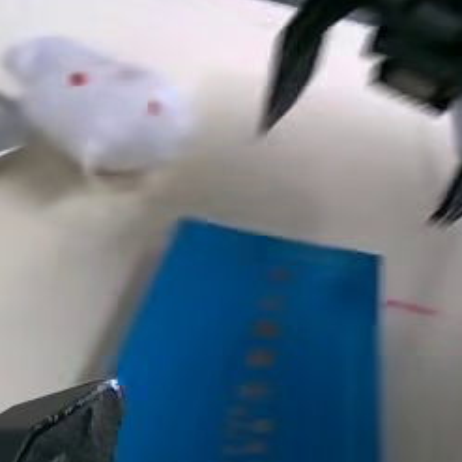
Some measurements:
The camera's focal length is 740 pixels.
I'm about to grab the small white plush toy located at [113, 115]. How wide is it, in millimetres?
49 mm
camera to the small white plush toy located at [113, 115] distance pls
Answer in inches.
12.7 in
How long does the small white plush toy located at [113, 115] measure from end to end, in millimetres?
76 mm
